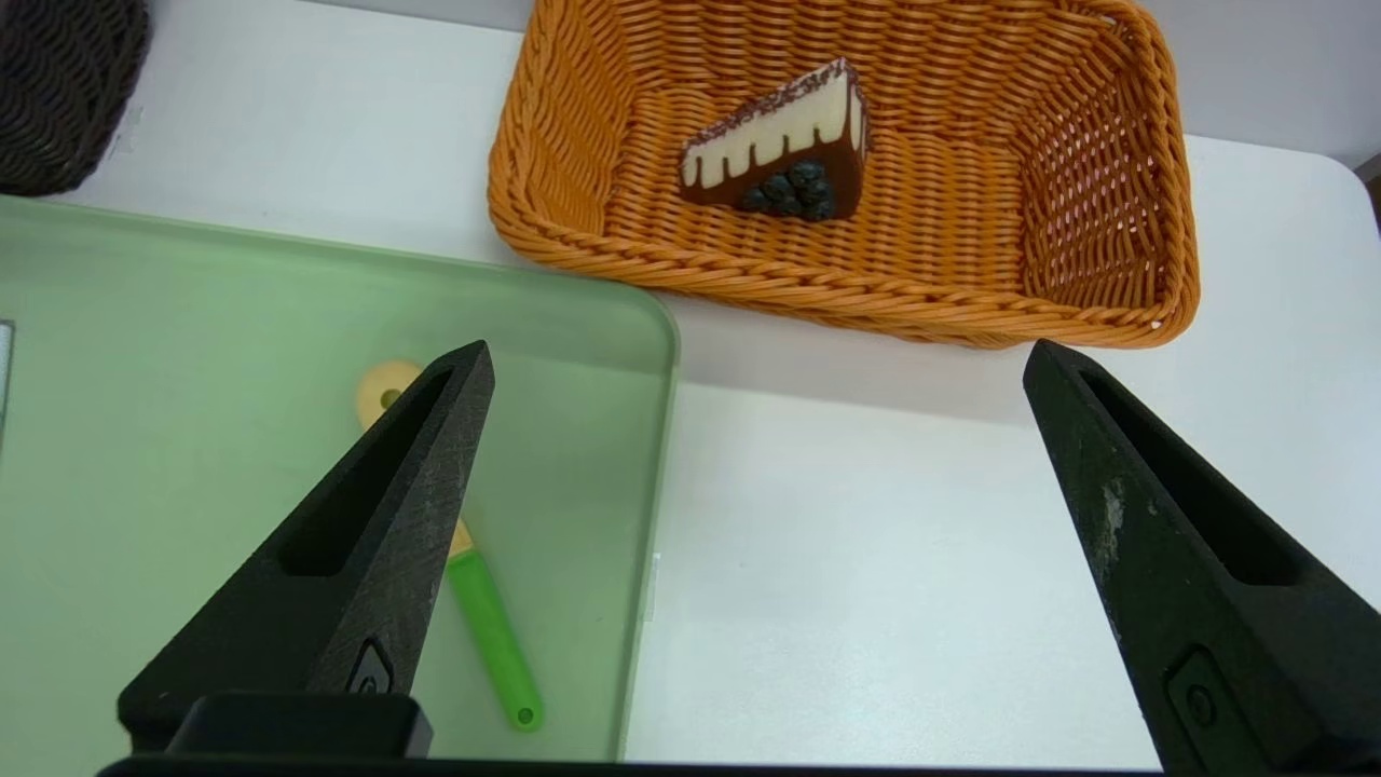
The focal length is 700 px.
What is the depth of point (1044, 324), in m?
0.275
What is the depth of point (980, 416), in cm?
35.5
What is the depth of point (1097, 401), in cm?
9.9
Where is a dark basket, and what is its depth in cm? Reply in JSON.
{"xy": [73, 41], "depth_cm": 33.3}
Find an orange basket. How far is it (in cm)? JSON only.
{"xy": [1014, 241], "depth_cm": 37.4}
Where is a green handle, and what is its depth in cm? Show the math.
Location: (467, 570)
Endpoints: (460, 555), (532, 729)
Size in the image = sqrt((532 - 460)^2 + (729 - 555)^2) = 188 px
Real size ≈ 7.8 cm
Depth = focal length * real size / size in the image = 700 * 7.8 / 188 = 29.0 cm
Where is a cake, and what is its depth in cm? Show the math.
Location: (774, 160)
Endpoints: (718, 122), (868, 145)
Size in the image = sqrt((868 - 718)^2 + (145 - 122)^2) = 152 px
Real size ≈ 7.8 cm
Depth = focal length * real size / size in the image = 700 * 7.8 / 152 = 35.9 cm
